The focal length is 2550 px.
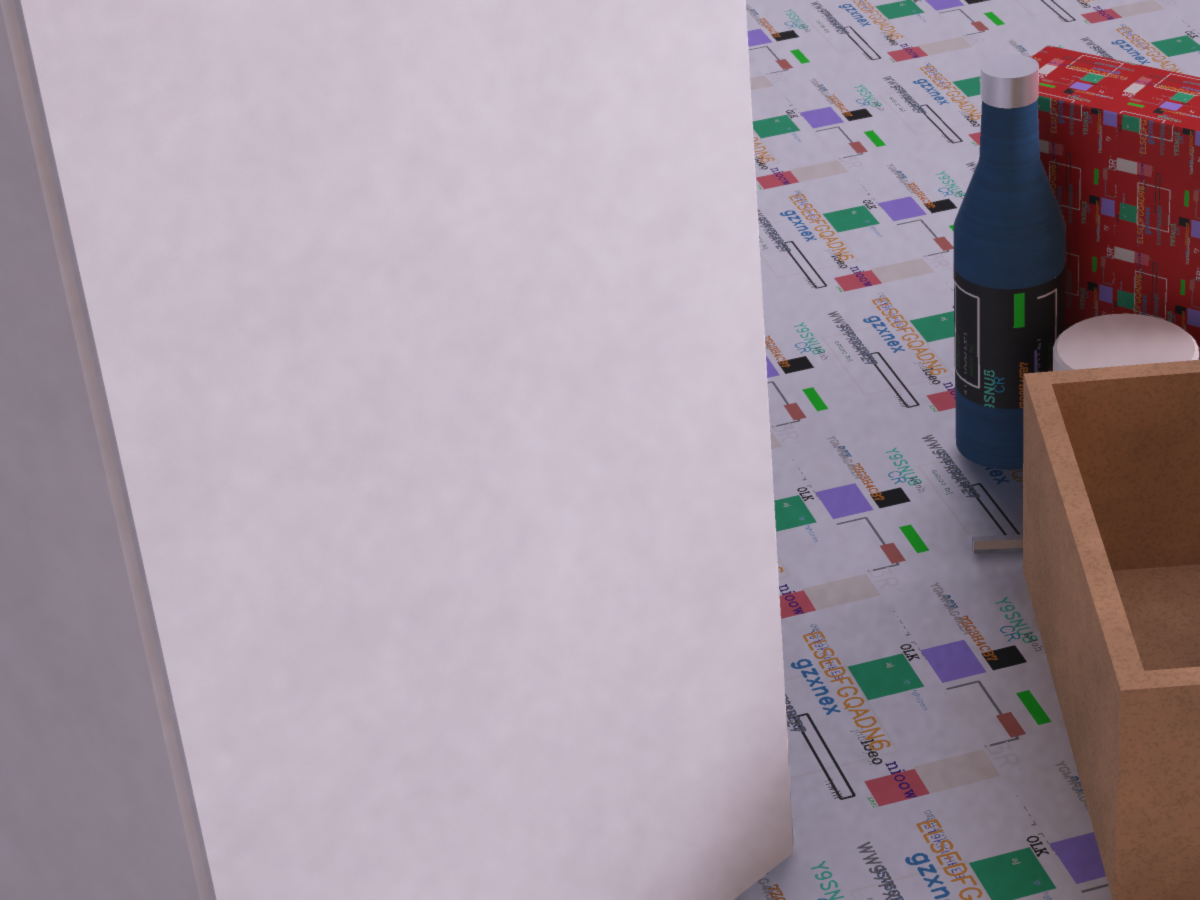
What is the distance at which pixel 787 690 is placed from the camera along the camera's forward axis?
1276 mm

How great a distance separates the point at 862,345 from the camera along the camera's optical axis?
1557mm

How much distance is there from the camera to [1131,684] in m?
1.06

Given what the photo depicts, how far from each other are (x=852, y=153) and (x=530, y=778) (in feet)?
2.83

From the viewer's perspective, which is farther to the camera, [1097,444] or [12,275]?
[1097,444]

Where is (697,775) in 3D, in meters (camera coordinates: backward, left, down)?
(-1.097, -0.042, 0.140)

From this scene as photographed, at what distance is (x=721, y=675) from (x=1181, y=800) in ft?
0.67

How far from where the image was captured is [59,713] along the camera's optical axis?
922 millimetres

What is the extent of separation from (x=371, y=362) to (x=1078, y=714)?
0.46 m

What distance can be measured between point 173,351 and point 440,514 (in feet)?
0.49

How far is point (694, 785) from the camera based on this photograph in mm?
1098

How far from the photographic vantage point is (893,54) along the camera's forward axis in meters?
1.92

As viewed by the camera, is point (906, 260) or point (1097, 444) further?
point (906, 260)

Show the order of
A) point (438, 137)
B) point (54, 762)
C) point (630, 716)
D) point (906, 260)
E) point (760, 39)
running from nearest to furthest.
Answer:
1. point (438, 137)
2. point (54, 762)
3. point (630, 716)
4. point (906, 260)
5. point (760, 39)

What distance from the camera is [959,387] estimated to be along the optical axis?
1.42 metres

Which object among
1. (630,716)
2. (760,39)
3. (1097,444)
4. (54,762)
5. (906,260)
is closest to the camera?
(54,762)

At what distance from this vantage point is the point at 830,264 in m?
1.65

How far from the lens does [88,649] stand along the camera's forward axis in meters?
0.88

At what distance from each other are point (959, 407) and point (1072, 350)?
0.337 feet

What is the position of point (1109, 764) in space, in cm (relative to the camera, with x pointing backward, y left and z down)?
(-110.8, -22.1, 13.6)

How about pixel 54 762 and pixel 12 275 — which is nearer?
pixel 12 275

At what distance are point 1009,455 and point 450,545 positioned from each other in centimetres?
56.6

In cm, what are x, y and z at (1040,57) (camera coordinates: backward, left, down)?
(-140.8, -24.3, -21.6)
